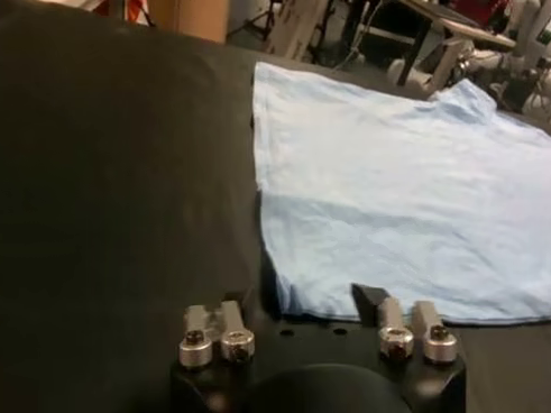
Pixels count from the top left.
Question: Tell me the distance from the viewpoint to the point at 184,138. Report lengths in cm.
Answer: Roughly 37.3 centimeters.

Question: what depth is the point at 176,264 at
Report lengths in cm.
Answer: Roughly 25.3 centimeters.

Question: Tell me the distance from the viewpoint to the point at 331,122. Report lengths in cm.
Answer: Roughly 47.2 centimeters.

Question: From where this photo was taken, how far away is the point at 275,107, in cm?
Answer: Roughly 46.8 centimeters.

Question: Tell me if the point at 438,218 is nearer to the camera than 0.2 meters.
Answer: No.

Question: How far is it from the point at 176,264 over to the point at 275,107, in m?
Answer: Roughly 0.279 meters.

